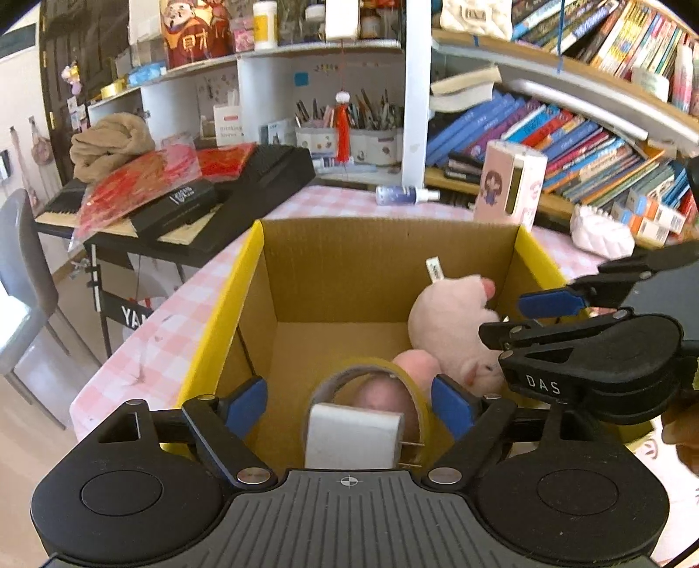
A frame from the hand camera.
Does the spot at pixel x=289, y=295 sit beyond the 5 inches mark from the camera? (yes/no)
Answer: yes
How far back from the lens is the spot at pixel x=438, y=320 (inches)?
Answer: 9.8 inches
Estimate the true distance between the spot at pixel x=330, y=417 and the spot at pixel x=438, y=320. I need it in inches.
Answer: 4.8 inches
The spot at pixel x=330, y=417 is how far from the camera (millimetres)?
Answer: 170 millimetres
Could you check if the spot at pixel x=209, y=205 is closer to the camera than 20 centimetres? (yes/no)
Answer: no
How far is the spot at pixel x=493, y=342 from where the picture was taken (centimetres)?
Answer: 19.5 centimetres
